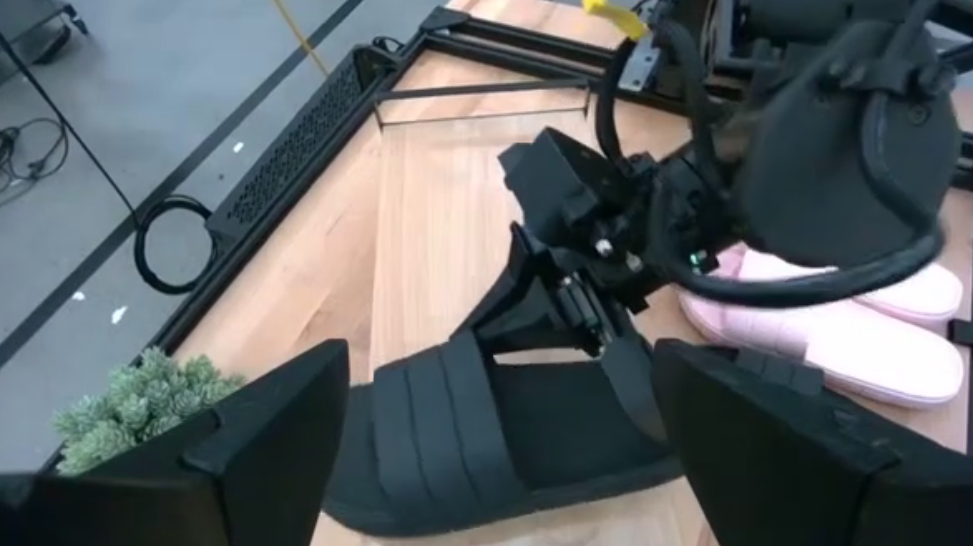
**Looking at this shot, is the strap at (x=447, y=473) on the left side of the fingertips? Answer yes or no.**
Yes

**Is the straight-line distance from the robot's fingertips to the black slide at (x=488, y=442) at most 30 centimeters? Answer yes or no.**
Yes

